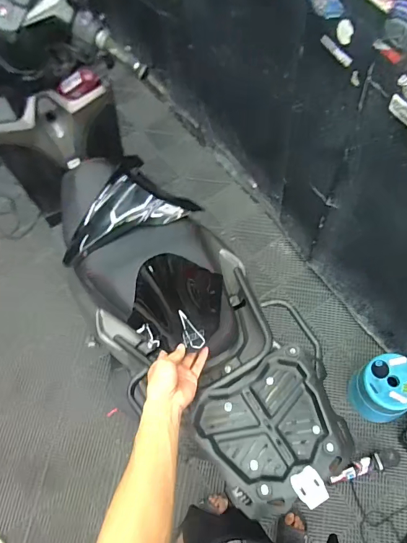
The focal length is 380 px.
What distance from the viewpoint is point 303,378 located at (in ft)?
2.153

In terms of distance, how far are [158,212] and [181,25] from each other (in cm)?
123.6

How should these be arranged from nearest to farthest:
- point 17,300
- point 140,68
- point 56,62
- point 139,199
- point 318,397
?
point 318,397 < point 139,199 < point 140,68 < point 56,62 < point 17,300

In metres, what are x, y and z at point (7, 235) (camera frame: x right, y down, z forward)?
(-0.888, -0.110, 1.999)

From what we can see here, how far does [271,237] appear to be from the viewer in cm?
193.9

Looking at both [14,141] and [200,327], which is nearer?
[200,327]

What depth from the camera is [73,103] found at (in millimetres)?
1408

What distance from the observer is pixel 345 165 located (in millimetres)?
1316

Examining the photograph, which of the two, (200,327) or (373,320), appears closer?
(200,327)

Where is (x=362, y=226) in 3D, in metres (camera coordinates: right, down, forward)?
(0.578, -0.134, 1.379)

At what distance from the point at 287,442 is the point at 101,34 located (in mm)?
1069

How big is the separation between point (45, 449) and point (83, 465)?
0.535 ft

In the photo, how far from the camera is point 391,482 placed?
125.4cm

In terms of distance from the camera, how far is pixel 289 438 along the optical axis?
595 millimetres

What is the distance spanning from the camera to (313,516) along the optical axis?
1214 millimetres

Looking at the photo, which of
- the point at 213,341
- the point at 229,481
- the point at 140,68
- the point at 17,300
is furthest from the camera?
the point at 17,300

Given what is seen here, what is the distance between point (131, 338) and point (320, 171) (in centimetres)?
96.3

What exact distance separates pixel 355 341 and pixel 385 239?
50.7 cm

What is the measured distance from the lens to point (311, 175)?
1494mm

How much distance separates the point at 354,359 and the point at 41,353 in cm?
135.7

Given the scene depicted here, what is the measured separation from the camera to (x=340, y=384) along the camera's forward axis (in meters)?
1.552

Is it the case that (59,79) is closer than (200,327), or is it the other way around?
(200,327)

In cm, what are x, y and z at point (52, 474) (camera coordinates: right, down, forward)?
(-59.5, 81.6, 141.3)
